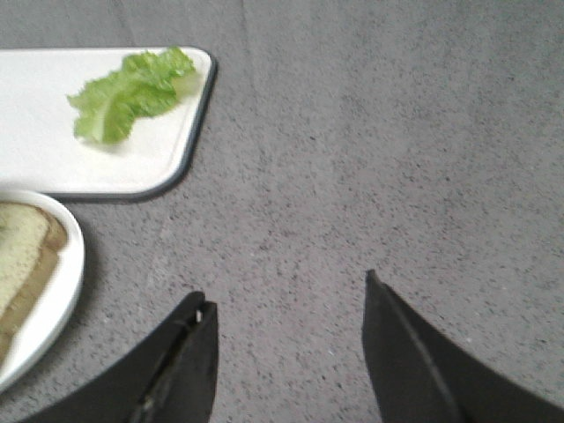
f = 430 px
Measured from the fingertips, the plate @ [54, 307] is 24.2 centimetres away.
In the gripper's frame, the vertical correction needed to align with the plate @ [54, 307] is 10.1 centimetres down.
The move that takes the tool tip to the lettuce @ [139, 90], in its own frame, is 14.8 centimetres to the left, 2.1 centimetres up and 35.6 centimetres forward.
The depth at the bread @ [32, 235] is 32.1 centimetres.
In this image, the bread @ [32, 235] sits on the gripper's left.
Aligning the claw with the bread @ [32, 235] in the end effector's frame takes 18.6 centimetres to the left and 6.5 centimetres down.
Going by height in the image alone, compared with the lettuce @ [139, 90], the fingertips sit lower.
